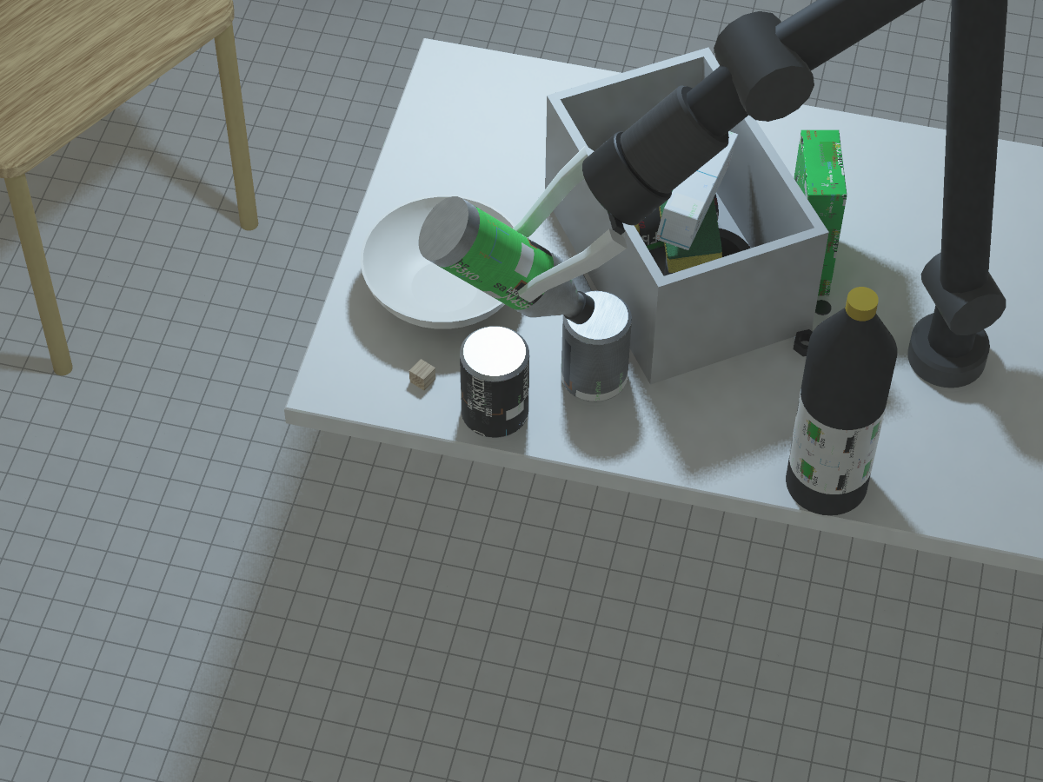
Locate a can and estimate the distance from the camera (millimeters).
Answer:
(597, 349), 2450 millimeters

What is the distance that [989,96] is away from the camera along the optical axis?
2180 millimetres

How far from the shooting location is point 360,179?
3616 millimetres

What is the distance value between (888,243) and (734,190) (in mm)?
191

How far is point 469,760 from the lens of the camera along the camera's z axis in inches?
118.35

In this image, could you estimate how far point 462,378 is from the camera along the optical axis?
8.023 ft

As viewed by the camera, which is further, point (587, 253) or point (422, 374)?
point (422, 374)

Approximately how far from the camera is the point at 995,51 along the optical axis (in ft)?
6.988

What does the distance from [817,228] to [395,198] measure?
0.530 metres

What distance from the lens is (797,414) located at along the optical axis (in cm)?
236.9

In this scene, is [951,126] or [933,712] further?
[933,712]

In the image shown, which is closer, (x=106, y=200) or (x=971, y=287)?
(x=971, y=287)

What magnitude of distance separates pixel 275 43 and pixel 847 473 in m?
1.730

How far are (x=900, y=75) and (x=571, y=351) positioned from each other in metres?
1.484

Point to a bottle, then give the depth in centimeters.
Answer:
[497, 260], 212.1 centimeters

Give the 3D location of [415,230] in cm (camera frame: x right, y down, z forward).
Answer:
(-12.3, -18.5, 264.5)

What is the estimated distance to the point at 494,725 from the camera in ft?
9.966

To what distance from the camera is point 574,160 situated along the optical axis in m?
2.160

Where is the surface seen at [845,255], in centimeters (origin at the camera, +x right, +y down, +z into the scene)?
(37.4, -15.6, 265.8)
